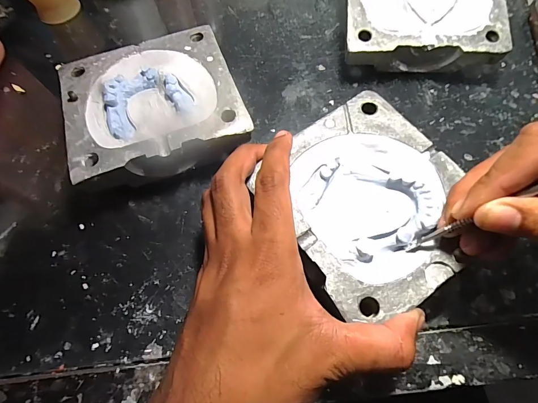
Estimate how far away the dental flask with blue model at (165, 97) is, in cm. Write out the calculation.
Edges: (67, 164), (249, 113)
Physical span ≈ 15.2 cm
Span in the image = √((249 − 67)² + (164 − 113)²) = 189 px
Focal length ≈ 320 px
Distance = focal length × physical span ÷ span in the image = 320 × 15.2 ÷ 189 = 25.7 cm
